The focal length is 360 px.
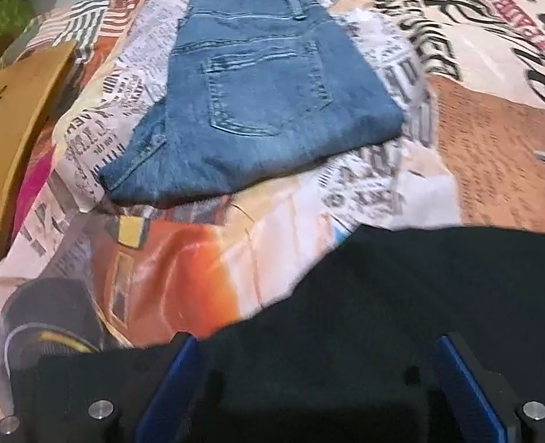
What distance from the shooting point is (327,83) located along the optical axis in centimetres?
30.8

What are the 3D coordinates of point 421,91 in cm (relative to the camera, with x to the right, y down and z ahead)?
(12.0, -11.0, 26.4)

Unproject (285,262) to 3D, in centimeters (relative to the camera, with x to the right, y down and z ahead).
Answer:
(0.8, 2.6, 22.3)

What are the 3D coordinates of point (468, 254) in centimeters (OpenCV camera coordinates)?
(9.6, 1.6, 15.6)

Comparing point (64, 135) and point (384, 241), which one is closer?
point (384, 241)

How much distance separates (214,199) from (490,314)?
0.221 meters

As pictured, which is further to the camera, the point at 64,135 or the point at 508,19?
the point at 508,19

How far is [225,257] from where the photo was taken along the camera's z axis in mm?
241

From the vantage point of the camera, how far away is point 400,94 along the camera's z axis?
0.959ft

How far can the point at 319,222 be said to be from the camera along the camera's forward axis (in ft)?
0.759

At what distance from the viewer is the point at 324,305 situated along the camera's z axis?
0.531ft

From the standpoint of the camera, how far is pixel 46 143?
1.445 feet

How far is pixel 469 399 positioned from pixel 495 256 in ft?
0.348

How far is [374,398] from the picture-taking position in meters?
0.128

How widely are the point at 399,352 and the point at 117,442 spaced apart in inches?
4.66

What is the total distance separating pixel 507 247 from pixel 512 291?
0.084 feet

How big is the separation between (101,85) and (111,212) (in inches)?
8.66

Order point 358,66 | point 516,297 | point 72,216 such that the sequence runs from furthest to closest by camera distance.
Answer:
point 358,66, point 72,216, point 516,297

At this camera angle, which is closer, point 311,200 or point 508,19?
point 311,200

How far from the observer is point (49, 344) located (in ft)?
0.639

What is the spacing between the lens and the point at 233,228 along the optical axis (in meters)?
0.264

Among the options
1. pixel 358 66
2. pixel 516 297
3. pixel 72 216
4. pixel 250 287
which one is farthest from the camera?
pixel 358 66

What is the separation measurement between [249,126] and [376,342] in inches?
8.60
